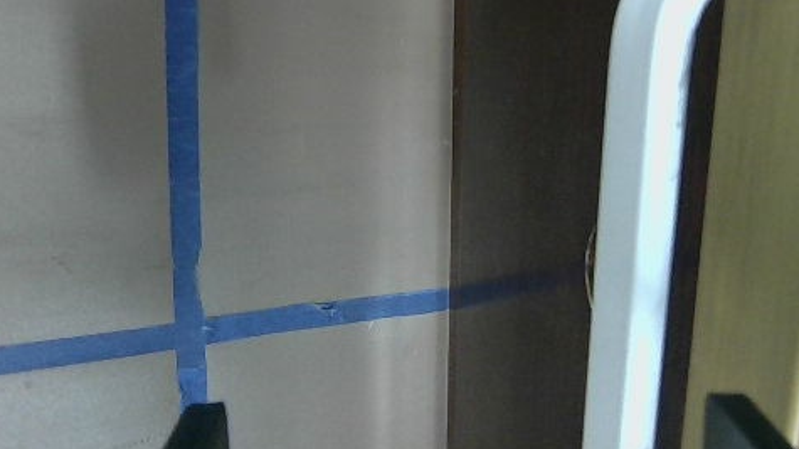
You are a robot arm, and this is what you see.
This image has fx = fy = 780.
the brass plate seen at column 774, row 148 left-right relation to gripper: right
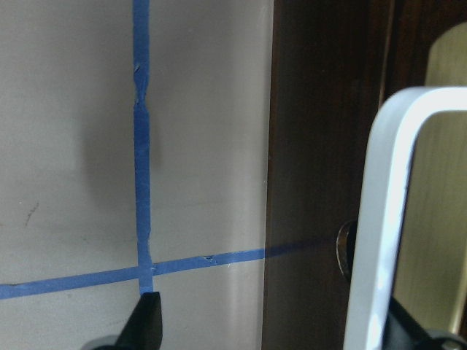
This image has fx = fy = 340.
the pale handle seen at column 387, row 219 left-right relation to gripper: right
